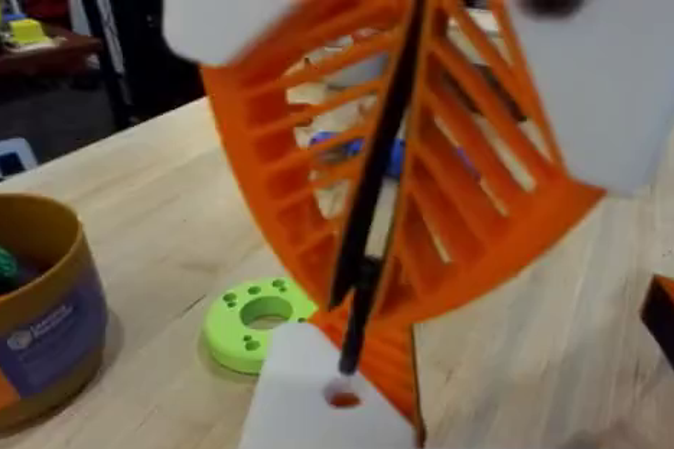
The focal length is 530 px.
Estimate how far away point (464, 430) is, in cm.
34.0
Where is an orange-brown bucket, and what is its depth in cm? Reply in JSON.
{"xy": [25, 339], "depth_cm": 29.1}
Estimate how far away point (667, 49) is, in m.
0.089
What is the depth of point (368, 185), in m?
0.125
